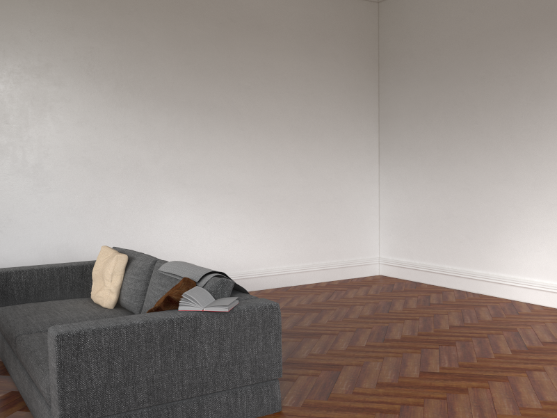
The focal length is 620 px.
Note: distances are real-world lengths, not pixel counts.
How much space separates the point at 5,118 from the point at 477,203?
5.03m

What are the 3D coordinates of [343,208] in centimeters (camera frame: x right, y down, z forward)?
(85, -1, 812)

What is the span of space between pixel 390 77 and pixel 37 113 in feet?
14.4

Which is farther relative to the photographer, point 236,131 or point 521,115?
point 236,131

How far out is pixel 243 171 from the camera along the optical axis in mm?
7342

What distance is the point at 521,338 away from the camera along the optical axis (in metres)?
5.01

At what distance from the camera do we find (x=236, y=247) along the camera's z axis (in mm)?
7328

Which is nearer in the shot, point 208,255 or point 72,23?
point 72,23

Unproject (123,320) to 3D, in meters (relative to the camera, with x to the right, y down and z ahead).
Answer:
(-0.78, 0.56, 3.10)

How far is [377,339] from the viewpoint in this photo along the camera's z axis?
16.7 feet

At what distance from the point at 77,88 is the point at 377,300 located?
3837 mm

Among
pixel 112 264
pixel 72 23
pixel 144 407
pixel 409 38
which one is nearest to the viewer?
pixel 144 407

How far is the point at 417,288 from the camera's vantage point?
738 centimetres

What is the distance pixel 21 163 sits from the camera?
609 cm

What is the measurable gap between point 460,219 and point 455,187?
1.26 feet

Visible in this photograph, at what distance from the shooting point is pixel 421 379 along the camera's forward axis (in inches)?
159

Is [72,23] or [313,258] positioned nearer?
[72,23]

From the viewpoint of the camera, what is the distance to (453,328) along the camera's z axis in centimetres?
539

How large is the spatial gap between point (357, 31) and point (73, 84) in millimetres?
3751

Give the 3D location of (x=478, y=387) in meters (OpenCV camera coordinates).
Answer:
(1.28, 1.14, 3.86)

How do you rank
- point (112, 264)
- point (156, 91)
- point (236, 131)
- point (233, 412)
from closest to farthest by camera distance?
point (233, 412)
point (112, 264)
point (156, 91)
point (236, 131)

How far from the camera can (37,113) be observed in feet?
20.2

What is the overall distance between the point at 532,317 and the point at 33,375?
4.43 meters
